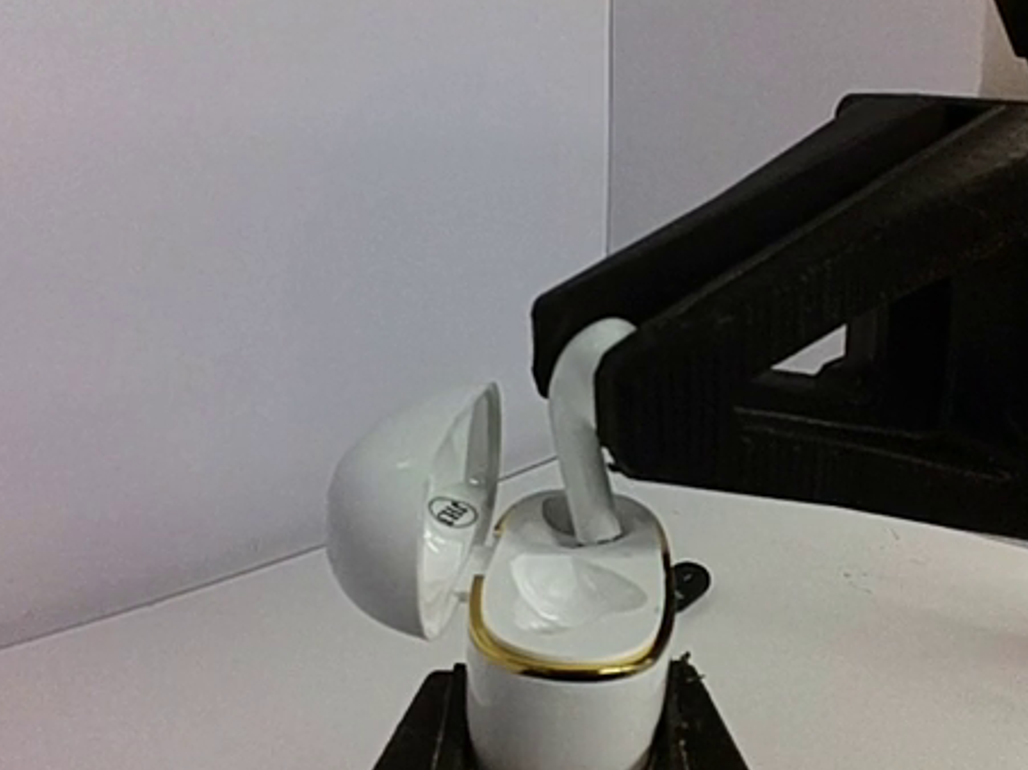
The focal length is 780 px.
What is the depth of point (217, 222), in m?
0.617
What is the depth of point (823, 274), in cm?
8.9
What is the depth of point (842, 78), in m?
0.799
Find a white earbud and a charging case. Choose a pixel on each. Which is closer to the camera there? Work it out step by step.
White earbud: pixel (575, 431), depth ≈ 9.5 cm
Charging case: pixel (566, 748), depth ≈ 6.9 cm
Comparison: 6.9 < 9.5
Answer: charging case
